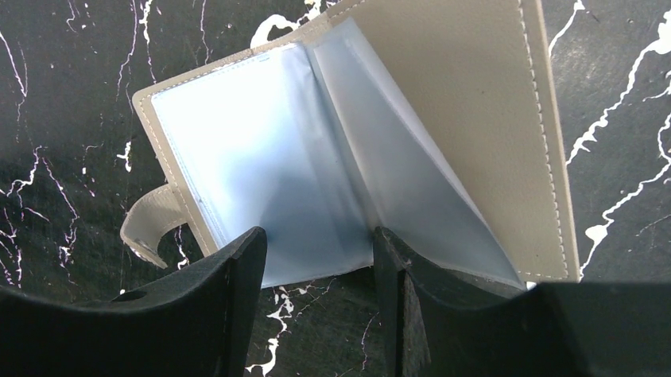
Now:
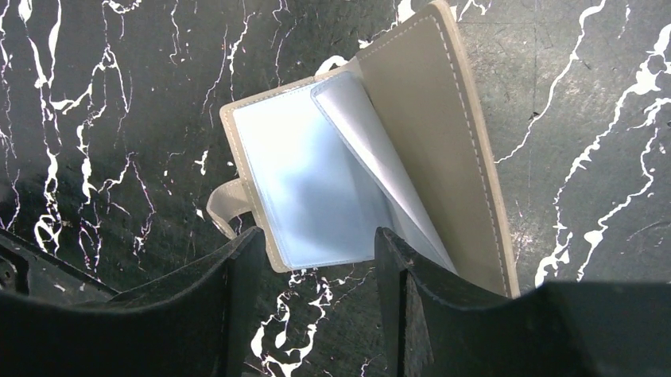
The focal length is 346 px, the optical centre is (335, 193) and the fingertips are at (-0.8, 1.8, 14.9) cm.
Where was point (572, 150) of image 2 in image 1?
[573, 129]
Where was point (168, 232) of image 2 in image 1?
[97, 240]
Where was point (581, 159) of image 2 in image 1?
[584, 139]
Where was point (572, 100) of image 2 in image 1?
[576, 64]
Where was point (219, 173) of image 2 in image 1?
[148, 169]
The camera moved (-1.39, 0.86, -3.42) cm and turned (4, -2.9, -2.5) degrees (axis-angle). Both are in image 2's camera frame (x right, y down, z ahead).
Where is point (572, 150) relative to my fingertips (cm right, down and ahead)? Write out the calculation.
Same point in image 1: (573, 129)
Lens distortion: small
With the camera's turn undone = (573, 129) rotated by (-4, 2.9, 2.5) degrees = (599, 163)
Shift in x = 599 - 572 = 27 px
Pixels from centre = 599 - 335 = 264 px
Depth = (focal length * move right - pixels from centre * move ahead) / shift = (346 * (-1.39) - 264 * (-3.42)) / 27 = (-480.94 - (-902.88)) / 27 = 421.94 / 27 = 15.6 cm
Right of the camera = (x - centre x) * depth / focal length = (572 - 335) * 15.6 / 346 = 10.7 cm
Down from the camera = (y - centre y) * depth / focal length = (150 - 193) * 15.6 / 346 = -1.9 cm
From the fingertips = (right, down, depth) - fingertips = (10.7, -1.9, 15.6) - (-0.8, 1.8, 14.9) = (11.5, -3.7, 0.7) cm
Is that point where the fingertips would close? no
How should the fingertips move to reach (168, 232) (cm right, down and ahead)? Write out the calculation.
Same point in image 1: (97, 240)
Lens distortion: small
With the camera's turn undone = (97, 240) rotated by (-4, 2.9, 2.5) degrees = (117, 253)
Shift in x = 117 - 168 = -51 px
Pixels from centre = 117 - 335 = -218 px
Depth = (focal length * move right - pixels from centre * move ahead) / shift = (346 * (-1.39) - (-218) * (-3.42)) / (-51) = (-480.94 - 745.56) / (-51) = -1226.5 / (-51) = 24.0 cm
Right of the camera = (x - centre x) * depth / focal length = (168 - 335) * 24.0 / 346 = -11.6 cm
Down from the camera = (y - centre y) * depth / focal length = (232 - 193) * 24.0 / 346 = 2.7 cm
From the fingertips = (right, down, depth) - fingertips = (-11.6, 2.7, 24.0) - (-0.8, 1.8, 14.9) = (-10.8, 0.9, 9.1) cm
Is that point where the fingertips would close? no
